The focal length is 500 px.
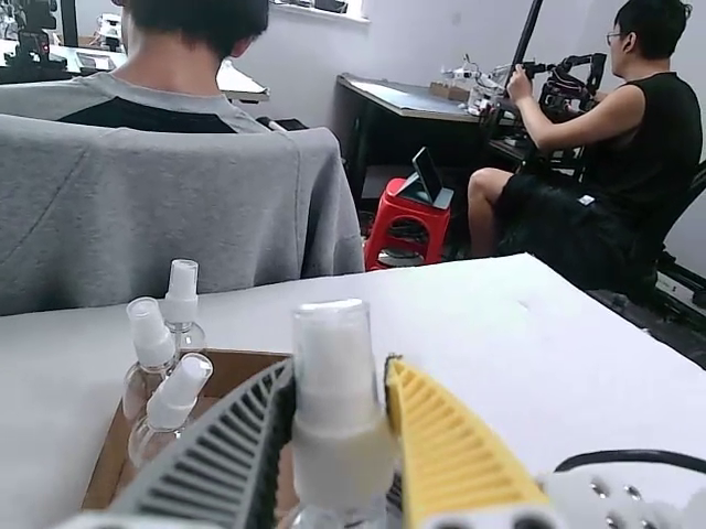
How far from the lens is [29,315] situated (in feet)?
1.634

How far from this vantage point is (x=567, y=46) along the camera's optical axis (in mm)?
2624

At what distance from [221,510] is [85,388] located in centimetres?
42.0

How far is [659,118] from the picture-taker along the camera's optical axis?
1.293 metres

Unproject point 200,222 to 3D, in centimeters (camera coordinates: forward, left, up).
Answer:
(55.5, 15.8, 4.3)

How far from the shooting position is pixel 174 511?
0.254 feet

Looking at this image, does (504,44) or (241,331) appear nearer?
(241,331)

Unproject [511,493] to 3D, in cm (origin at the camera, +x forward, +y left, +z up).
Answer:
(8.2, -2.7, -3.8)

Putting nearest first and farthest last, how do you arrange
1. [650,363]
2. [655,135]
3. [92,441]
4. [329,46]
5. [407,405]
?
[407,405]
[92,441]
[650,363]
[655,135]
[329,46]

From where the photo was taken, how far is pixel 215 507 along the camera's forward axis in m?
0.079

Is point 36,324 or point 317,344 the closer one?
point 317,344

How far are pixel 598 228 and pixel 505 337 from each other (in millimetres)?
895

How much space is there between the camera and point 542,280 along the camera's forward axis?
0.772 metres

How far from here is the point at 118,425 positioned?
1.239ft

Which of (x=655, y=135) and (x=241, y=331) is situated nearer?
(x=241, y=331)

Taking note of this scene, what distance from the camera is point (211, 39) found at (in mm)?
583

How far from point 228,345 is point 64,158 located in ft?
0.784

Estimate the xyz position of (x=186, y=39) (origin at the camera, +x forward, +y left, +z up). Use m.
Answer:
(0.572, 0.177, 0.252)

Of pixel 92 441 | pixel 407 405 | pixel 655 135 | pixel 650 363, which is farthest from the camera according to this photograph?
pixel 655 135

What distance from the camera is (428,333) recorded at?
0.602 m

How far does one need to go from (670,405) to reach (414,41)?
231.6cm

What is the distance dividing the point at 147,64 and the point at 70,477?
1.433ft

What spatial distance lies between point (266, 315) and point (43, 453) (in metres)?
0.251
